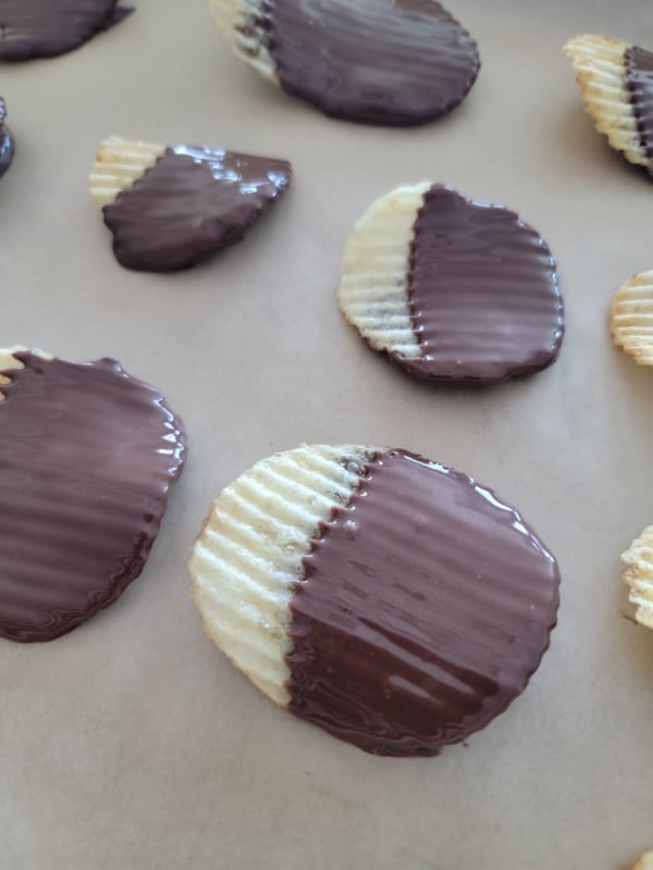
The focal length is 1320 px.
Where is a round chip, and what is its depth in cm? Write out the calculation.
Pixel: (376, 595)
Edges: (202, 530), (542, 654)
Size in pixels = √((542 - 202)² + (654 - 530)²) = 362 px
True size ≈ 5.7 cm
Depth = focal length · true size / size in pixels = 1320 · 5.7 / 362 = 20.8 cm
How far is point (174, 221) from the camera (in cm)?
26.0
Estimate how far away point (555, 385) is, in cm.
24.7
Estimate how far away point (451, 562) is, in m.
0.21
